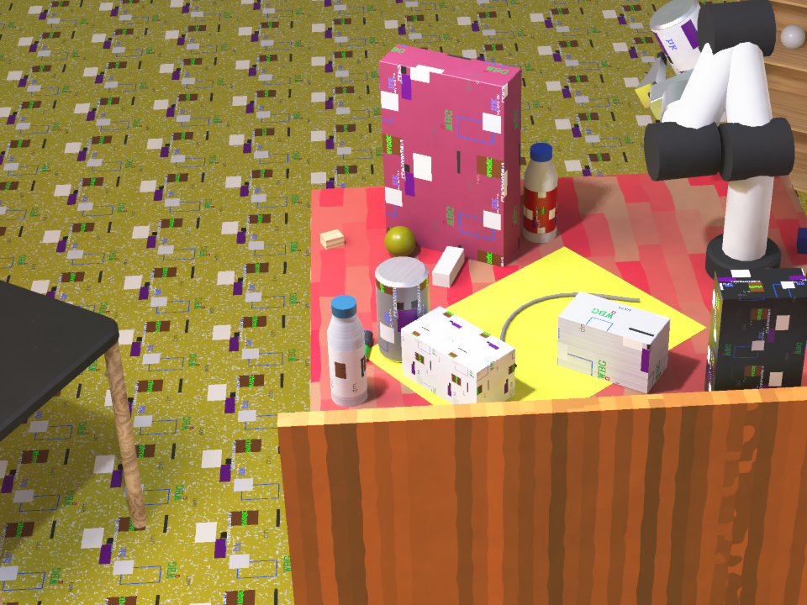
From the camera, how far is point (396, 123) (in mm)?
2242

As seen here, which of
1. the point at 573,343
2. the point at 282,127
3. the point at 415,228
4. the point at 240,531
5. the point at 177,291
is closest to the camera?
the point at 573,343

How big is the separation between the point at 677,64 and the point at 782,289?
569mm

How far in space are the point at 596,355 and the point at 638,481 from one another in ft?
1.53

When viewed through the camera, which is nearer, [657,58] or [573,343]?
[573,343]

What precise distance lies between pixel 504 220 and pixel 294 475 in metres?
0.76

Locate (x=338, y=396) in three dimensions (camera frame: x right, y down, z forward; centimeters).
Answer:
(-7.9, 11.4, 204.7)

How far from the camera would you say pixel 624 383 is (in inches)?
81.27

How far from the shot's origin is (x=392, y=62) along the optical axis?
2195mm

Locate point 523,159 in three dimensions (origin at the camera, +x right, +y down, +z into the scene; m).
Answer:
(0.302, -0.362, 4.264)

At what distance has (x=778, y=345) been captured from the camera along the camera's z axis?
6.392ft

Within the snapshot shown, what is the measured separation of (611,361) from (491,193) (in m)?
0.31

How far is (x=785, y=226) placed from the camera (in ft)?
7.72

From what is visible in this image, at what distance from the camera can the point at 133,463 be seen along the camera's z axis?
10.170 feet

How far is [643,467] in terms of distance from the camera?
62.95 inches

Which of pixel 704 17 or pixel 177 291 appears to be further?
pixel 177 291

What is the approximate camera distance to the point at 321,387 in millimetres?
2086
